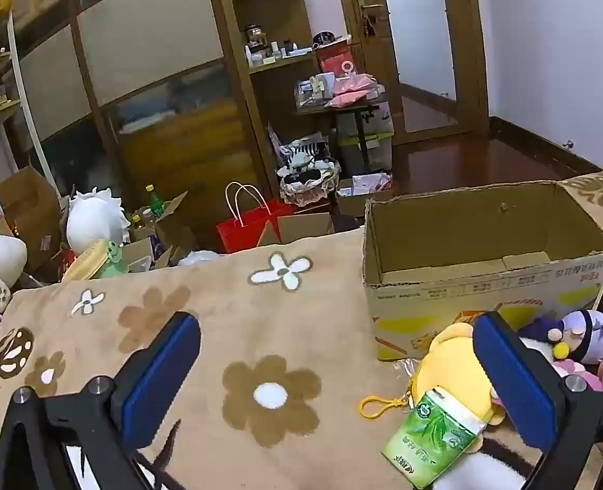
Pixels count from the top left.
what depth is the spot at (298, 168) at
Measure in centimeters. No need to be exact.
136 cm

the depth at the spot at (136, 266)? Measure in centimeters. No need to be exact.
93 cm

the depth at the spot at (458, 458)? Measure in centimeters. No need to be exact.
21 cm

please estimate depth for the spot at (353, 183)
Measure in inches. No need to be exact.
55 in

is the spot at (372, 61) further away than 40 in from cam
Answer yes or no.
Yes

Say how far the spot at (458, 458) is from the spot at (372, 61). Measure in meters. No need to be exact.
1.96 m

